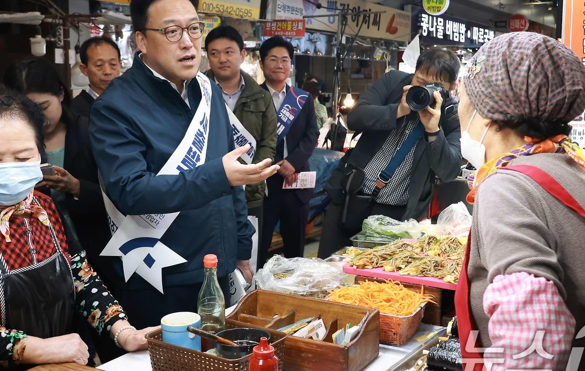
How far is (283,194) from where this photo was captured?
4219 mm

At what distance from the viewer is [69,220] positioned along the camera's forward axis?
2.67 meters

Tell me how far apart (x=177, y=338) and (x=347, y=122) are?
5.90 ft

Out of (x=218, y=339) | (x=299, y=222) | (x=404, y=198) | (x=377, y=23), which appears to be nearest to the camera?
(x=218, y=339)

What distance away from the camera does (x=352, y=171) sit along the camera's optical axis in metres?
3.11

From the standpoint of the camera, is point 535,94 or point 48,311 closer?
point 535,94

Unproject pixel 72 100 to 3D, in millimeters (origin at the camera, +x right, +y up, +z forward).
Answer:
(-1156, 449, 3167)

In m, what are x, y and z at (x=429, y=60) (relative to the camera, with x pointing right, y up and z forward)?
(0.67, 0.61, 2.89)

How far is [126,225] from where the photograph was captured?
2.13 m

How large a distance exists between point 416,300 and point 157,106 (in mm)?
1110

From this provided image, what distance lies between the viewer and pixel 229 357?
1487 millimetres

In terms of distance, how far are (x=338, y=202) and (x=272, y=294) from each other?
4.51 ft

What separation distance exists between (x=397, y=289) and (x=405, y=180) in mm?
1123

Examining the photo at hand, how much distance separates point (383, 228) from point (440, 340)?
990mm

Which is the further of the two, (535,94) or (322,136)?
(322,136)

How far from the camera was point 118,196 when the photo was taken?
78.0 inches

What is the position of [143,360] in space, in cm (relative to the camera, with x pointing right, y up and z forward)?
(-42, -50, 172)

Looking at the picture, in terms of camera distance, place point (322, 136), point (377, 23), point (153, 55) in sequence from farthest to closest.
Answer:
point (377, 23), point (322, 136), point (153, 55)

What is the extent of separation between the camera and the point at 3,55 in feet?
16.9

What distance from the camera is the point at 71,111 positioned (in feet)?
9.69

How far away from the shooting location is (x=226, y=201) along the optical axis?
223cm

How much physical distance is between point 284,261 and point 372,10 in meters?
8.53

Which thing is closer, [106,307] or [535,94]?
[535,94]
